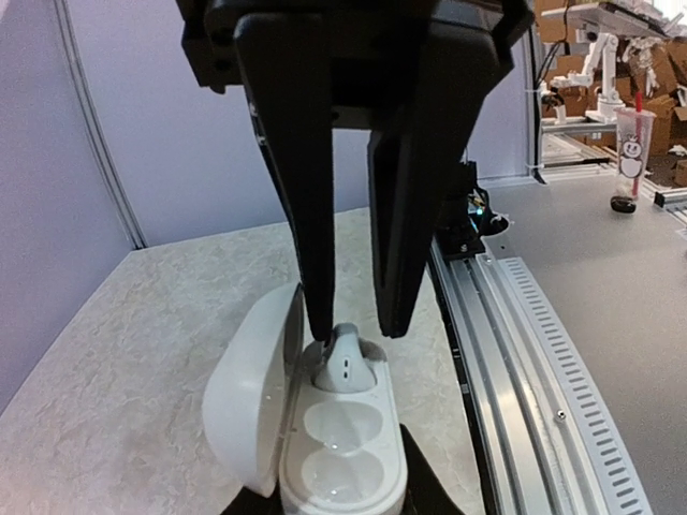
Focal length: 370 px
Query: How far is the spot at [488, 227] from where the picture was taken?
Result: About 0.598 m.
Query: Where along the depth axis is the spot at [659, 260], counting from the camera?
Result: About 0.417 m.
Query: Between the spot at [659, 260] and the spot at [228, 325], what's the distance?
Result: About 0.673 m.
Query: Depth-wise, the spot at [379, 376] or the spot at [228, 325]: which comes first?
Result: The spot at [379, 376].
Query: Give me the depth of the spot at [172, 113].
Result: About 0.738 m.
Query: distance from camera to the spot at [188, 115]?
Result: About 0.741 m.
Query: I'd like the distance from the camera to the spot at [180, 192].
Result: About 0.840 m.
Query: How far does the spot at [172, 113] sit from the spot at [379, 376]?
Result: About 0.838 m.
